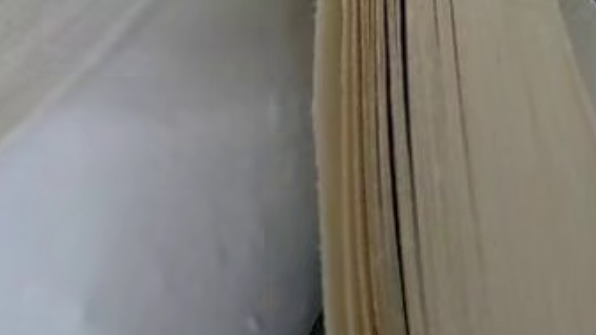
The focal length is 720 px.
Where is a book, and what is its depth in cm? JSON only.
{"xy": [495, 312], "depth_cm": 5.8}
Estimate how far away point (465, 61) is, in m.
0.07
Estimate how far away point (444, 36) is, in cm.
6.9
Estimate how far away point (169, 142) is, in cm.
7.6
